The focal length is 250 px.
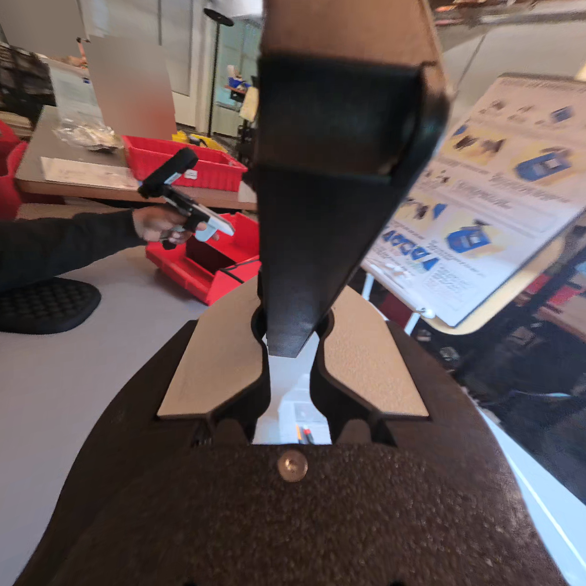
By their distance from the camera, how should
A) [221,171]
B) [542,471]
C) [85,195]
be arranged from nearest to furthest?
[542,471], [85,195], [221,171]

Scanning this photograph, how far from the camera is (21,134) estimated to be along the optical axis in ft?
8.518

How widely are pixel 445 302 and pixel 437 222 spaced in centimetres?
16.4

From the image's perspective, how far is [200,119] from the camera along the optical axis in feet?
15.786

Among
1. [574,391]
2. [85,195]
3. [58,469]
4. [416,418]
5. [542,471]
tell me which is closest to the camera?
[416,418]

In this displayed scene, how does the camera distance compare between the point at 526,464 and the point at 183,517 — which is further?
the point at 526,464

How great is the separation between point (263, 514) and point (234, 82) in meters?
4.554

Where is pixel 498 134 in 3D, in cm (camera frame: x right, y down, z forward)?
(39.0, -30.1, 46.7)

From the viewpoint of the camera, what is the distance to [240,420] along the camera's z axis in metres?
0.070

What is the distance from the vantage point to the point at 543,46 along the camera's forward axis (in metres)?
3.075

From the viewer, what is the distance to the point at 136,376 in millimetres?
72

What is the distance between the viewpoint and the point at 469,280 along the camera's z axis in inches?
17.33

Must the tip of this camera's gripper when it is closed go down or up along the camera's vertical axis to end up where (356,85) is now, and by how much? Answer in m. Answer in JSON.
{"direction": "up", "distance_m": 0.022}

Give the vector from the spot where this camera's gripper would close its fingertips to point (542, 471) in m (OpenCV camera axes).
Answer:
(0.455, 0.333, 0.303)

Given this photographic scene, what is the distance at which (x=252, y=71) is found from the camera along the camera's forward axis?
15.131 feet

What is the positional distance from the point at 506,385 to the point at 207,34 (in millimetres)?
6640

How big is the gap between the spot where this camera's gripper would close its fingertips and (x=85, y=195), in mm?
879

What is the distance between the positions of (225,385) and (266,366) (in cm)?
1.3

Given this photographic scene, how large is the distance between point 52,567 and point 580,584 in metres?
0.535

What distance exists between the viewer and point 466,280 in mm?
443

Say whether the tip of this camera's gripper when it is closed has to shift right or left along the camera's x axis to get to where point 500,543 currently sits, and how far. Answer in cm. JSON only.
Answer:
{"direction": "right", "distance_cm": 3.5}

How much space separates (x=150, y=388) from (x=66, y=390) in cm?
39.0

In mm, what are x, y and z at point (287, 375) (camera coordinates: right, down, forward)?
(-10, 153, 457)

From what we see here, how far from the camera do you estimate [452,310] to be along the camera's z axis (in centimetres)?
44.7

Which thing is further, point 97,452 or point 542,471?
point 542,471

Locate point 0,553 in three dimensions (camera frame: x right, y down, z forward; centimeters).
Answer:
(-26.0, 23.1, 21.8)

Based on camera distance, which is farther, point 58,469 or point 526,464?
point 526,464
